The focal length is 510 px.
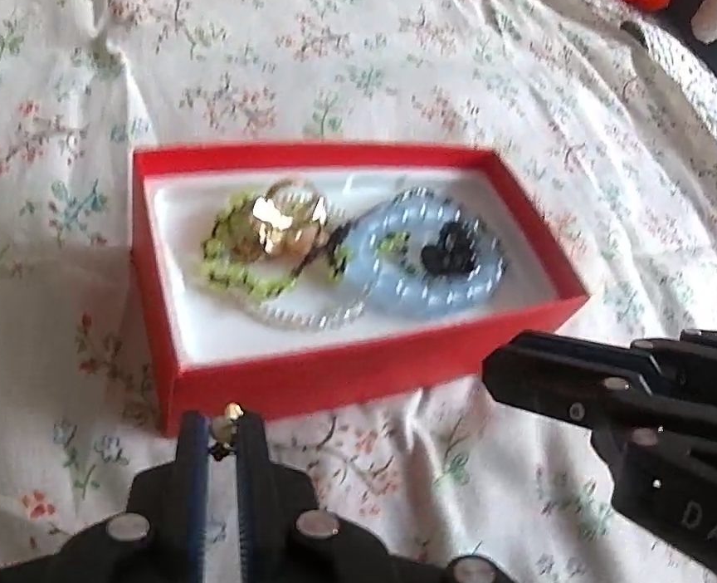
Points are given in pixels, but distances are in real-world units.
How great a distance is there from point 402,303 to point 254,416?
9.3 cm

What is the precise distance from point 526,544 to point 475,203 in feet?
0.53

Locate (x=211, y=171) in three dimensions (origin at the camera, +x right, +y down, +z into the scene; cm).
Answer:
(-5.6, -4.8, 19.1)

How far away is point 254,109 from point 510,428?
0.716 ft

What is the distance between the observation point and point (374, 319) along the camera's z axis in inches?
7.51

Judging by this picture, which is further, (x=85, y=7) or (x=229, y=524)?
(x=85, y=7)

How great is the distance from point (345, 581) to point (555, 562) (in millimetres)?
185

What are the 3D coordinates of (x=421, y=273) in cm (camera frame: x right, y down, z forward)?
(2.7, -0.7, 21.5)

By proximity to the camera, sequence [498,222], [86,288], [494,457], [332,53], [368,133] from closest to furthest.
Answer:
[86,288]
[494,457]
[498,222]
[368,133]
[332,53]

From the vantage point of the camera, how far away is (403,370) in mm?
190

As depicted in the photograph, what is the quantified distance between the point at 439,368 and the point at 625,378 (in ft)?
0.29

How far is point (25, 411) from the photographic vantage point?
0.15 meters

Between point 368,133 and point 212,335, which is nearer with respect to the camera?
point 212,335

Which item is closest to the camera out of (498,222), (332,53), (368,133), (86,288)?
(86,288)

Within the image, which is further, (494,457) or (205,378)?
(494,457)

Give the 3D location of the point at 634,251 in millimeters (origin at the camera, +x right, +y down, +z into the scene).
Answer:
(215, -30, 351)

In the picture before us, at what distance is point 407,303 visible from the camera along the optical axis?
0.19 m

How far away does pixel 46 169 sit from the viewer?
202 mm

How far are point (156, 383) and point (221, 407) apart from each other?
1.23 inches

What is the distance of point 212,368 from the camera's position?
5.27 inches

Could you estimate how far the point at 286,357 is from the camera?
14.4 centimetres

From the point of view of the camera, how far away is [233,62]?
11.75 inches

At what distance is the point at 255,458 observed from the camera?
0.10 metres
